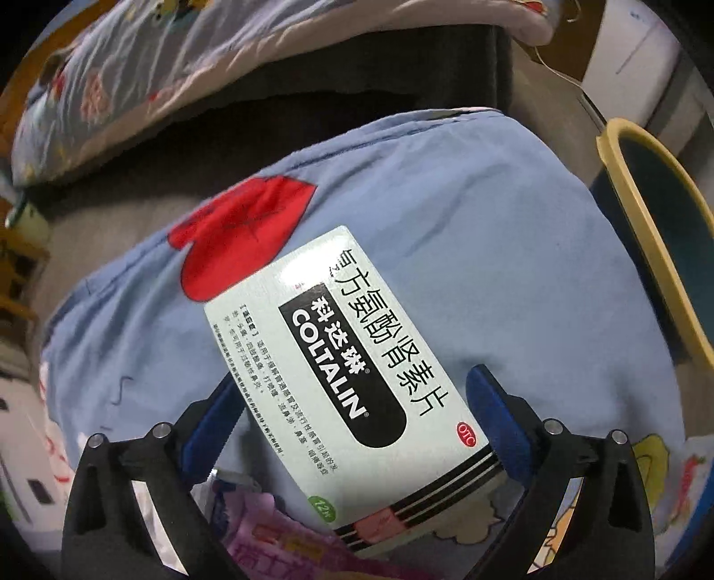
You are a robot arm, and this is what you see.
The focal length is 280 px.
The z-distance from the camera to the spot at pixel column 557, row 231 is 0.12 meters.
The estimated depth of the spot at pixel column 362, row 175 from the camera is 0.15 meters.
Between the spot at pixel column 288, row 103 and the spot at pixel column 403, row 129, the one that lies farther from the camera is the spot at pixel column 288, row 103.
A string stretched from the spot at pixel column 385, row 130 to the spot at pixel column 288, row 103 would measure 0.58 meters.
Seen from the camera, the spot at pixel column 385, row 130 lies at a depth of 0.15 meters.
